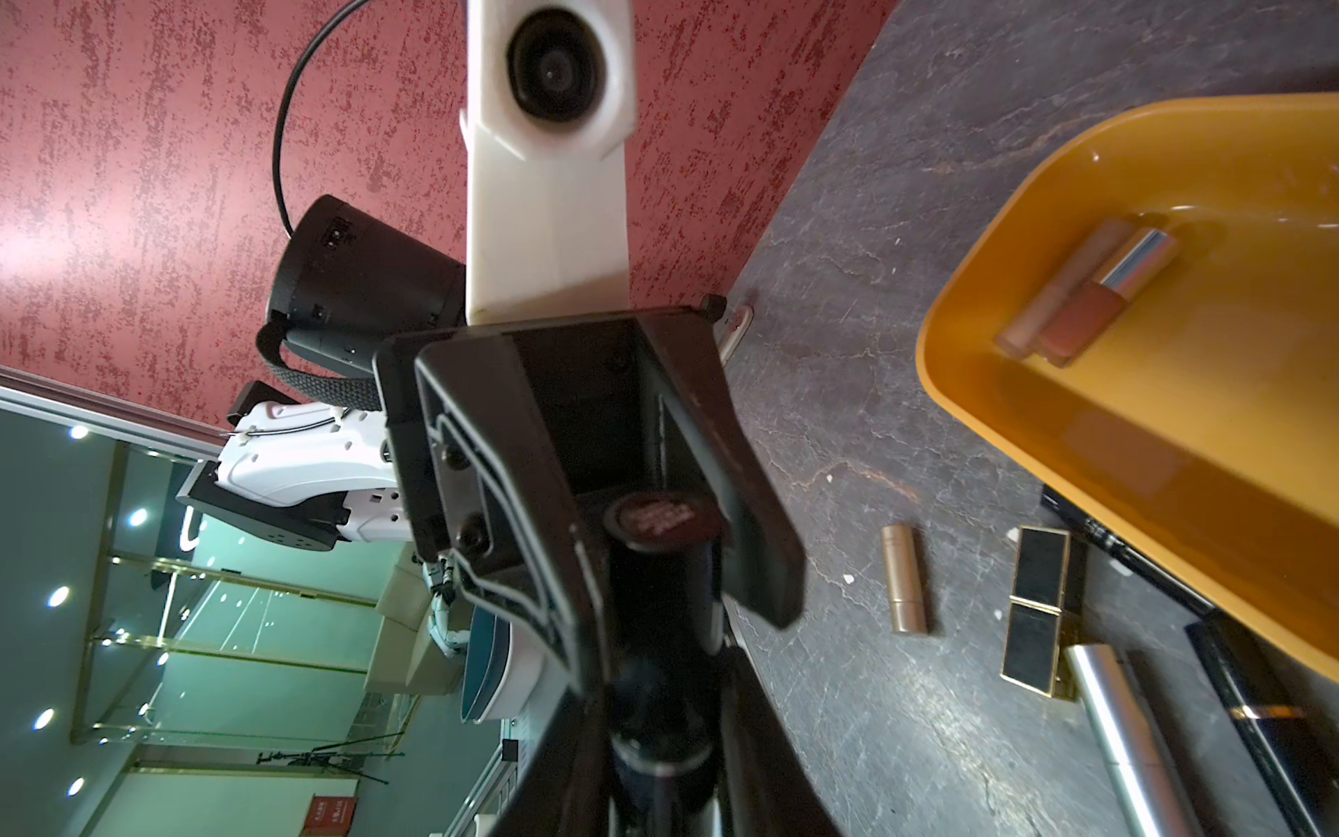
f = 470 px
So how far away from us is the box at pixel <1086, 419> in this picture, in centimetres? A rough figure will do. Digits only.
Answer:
26
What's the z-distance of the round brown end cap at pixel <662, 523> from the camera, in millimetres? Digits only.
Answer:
75
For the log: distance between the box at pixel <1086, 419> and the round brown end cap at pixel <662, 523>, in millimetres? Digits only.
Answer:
300
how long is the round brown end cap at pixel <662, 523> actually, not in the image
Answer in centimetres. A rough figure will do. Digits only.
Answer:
2
